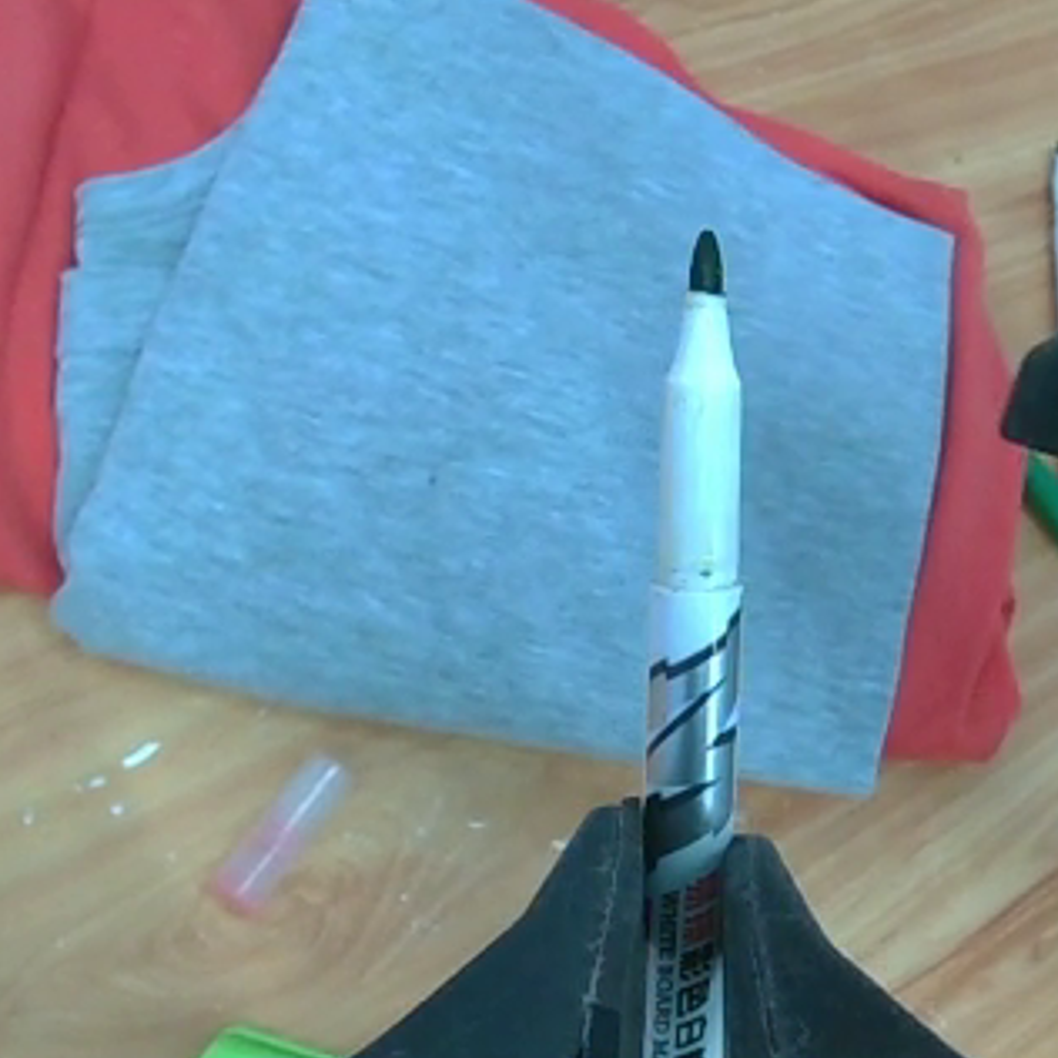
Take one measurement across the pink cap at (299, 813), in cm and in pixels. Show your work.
Actual size ~ 4.0 cm
Endpoints: (229, 903), (339, 764)
Apparent size = sqrt((339 - 229)**2 + (903 - 764)**2) = 177 px
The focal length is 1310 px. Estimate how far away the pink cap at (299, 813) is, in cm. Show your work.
Distance from the camera = focal length * actual size / apparent size = 1310 * 4.0 / 177 = 29.6 cm
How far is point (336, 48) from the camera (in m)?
0.32
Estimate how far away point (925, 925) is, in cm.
35.8
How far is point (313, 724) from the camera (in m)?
0.31
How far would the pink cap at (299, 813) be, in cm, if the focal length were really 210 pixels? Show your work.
Distance from the camera = focal length * actual size / apparent size = 210 * 4.0 / 177 = 4.7 cm
